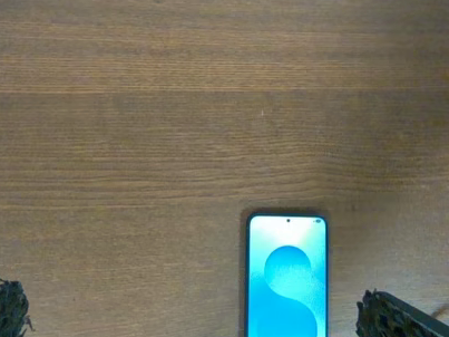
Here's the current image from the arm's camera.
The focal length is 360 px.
(1) Sideways adjustment for the phone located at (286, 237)?
Solution: 80 mm right
